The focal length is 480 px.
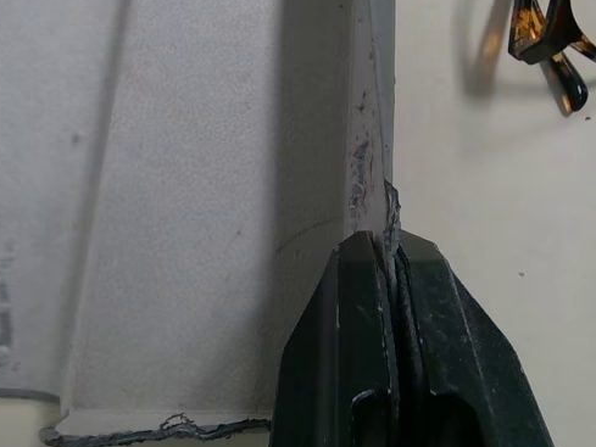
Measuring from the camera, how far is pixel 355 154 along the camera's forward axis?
0.113m

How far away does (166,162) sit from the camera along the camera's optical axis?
0.399 ft

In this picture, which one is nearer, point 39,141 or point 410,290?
point 410,290

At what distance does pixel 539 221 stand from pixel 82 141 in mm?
117

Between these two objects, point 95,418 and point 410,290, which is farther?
point 95,418

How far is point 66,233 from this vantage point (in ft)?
0.386

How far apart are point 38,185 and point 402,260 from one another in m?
0.092

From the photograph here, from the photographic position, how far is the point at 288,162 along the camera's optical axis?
12.1 centimetres

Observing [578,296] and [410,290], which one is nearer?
[410,290]

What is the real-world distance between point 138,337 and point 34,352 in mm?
24

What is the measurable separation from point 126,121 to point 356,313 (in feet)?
0.283

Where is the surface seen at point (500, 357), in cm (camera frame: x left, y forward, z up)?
(-2.6, 6.1, -1.7)

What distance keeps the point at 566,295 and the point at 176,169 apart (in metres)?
0.101

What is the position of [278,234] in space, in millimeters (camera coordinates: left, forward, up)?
(5, 117, -2)

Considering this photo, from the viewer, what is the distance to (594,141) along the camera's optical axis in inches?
4.80

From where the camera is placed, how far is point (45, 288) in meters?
0.116

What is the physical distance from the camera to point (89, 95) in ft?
0.414

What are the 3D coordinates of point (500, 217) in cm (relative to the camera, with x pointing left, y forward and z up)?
(-5.1, 11.9, 0.2)

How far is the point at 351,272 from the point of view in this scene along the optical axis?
0.074m

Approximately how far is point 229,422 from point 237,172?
0.188 feet

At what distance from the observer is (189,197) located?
0.119 metres
